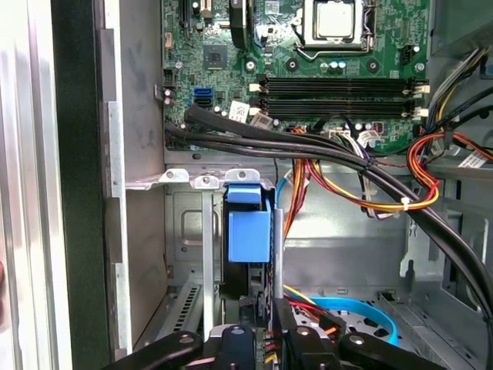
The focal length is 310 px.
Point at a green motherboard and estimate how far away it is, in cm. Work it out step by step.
Location: (201, 57)
Opposite edges: (162, 62), (426, 62)
Size in pixels = 426 - 162 = 264 px
Real size ≈ 24.6 cm
Distance = focal length × real size / size in pixels = 310 × 24.6 / 264 = 28.9 cm
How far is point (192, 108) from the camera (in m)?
0.23
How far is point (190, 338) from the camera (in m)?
0.11
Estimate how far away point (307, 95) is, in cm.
27.9
